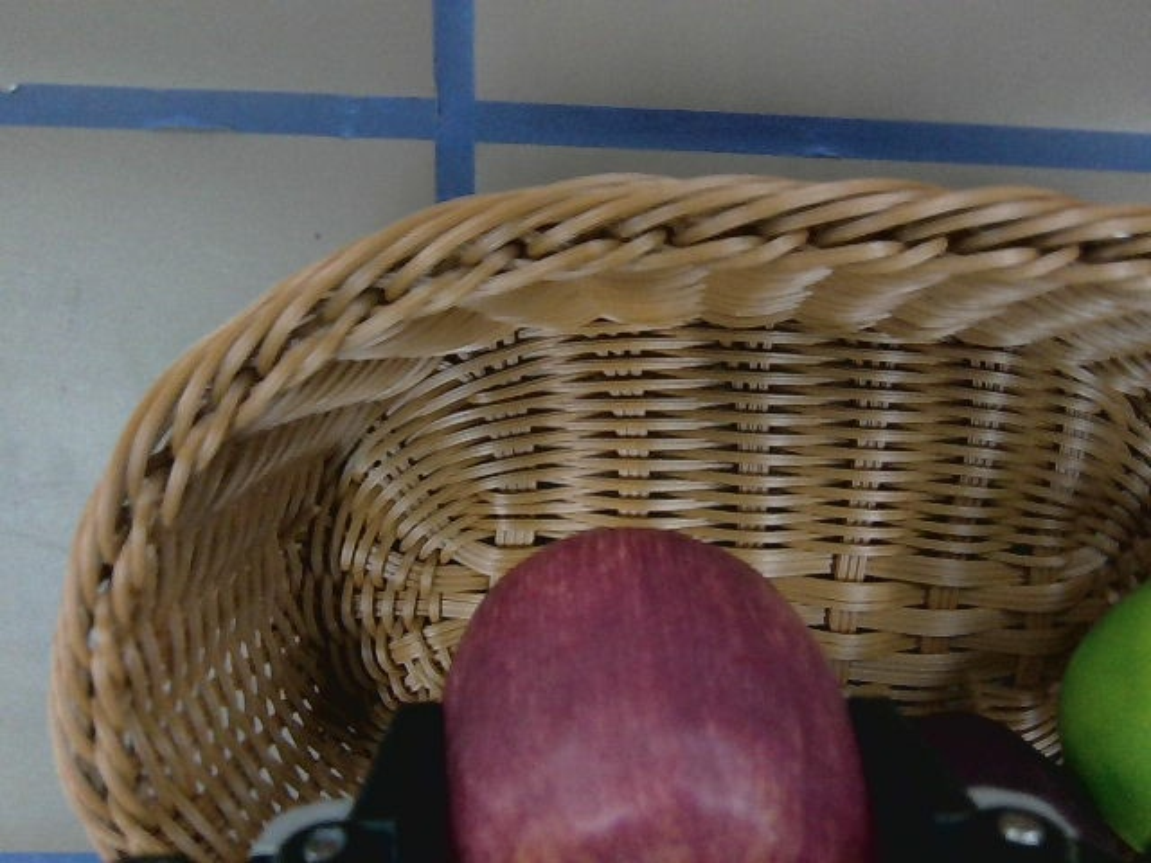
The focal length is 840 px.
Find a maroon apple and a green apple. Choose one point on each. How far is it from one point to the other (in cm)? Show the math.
Maroon apple: at (644, 709), depth ≈ 12.3 cm
Green apple: at (1105, 696), depth ≈ 21.8 cm
Difference across the image ≈ 13.1 cm
Depth difference = 21.8 - 12.3 = 9.5 cm
Straight-line distance = sqrt(difference across the image^2 + depth difference^2) = sqrt(13.1^2 + 9.5^2) = 16.2 cm
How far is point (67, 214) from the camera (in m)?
0.209
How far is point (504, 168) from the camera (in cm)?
21.2
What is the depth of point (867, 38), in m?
0.208
